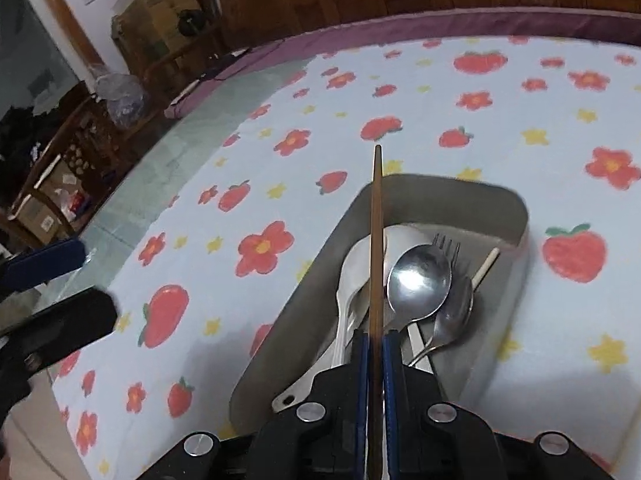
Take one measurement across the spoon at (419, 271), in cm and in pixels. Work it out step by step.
Physical size ≈ 4.8 cm
Edges: (419, 245), (419, 320)
Size in pixels = 320 - 245 = 75 px
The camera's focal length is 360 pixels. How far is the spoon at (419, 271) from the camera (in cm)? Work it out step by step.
Distance from the camera = focal length × physical size / size in pixels = 360 × 4.8 / 75 = 23.0 cm
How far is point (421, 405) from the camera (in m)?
0.086
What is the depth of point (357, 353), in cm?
10.4
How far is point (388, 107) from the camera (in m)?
0.437
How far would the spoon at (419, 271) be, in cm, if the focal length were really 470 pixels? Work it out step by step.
Distance from the camera = focal length × physical size / size in pixels = 470 × 4.8 / 75 = 30.1 cm
